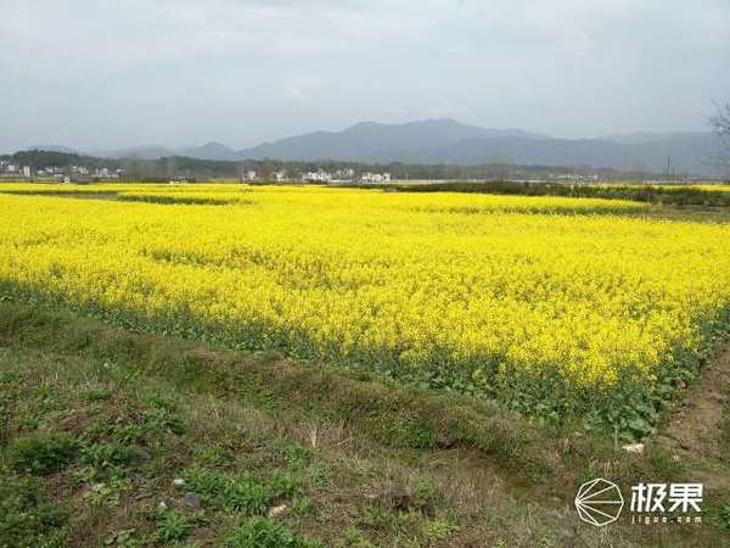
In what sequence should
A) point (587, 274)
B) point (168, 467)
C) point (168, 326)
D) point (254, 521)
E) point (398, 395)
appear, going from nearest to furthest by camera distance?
1. point (254, 521)
2. point (168, 467)
3. point (398, 395)
4. point (168, 326)
5. point (587, 274)

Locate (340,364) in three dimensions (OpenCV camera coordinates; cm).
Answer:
(-33, 118, 793)

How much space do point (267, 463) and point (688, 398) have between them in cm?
527

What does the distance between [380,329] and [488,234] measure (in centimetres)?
1138

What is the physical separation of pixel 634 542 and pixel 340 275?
8552 millimetres

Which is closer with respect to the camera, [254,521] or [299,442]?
[254,521]

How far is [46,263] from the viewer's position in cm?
1287

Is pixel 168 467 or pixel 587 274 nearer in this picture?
pixel 168 467

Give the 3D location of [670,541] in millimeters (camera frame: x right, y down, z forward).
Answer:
(2420, 2112, 4797)

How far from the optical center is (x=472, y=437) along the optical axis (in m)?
6.17

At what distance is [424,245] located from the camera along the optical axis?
52.4 feet

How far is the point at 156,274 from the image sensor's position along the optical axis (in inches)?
472

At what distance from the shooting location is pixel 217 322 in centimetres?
938

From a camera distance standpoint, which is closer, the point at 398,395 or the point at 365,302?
the point at 398,395

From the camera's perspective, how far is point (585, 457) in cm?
564

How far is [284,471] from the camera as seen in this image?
467cm

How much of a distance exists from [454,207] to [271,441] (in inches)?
987

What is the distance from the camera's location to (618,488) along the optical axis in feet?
17.6

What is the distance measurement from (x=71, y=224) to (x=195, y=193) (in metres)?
20.4

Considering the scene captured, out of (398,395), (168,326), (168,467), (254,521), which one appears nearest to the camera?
(254,521)

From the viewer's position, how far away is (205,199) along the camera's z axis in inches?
1372

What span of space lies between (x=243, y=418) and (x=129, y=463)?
140cm

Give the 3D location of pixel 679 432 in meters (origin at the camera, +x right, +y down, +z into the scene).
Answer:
(3.33, 1.68, 6.42)
